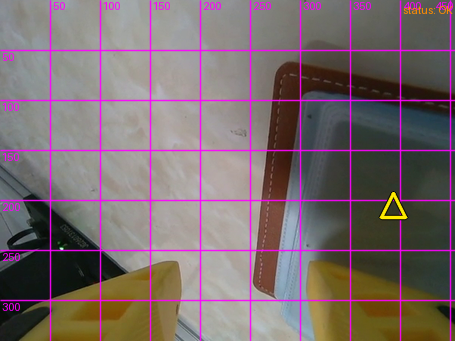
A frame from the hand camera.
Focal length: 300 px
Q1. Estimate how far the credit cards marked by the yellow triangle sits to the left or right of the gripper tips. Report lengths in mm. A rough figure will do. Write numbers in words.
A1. right: thirty-six millimetres

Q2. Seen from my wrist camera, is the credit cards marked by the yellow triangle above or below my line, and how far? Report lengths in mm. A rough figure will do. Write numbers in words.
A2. up: thirty-two millimetres

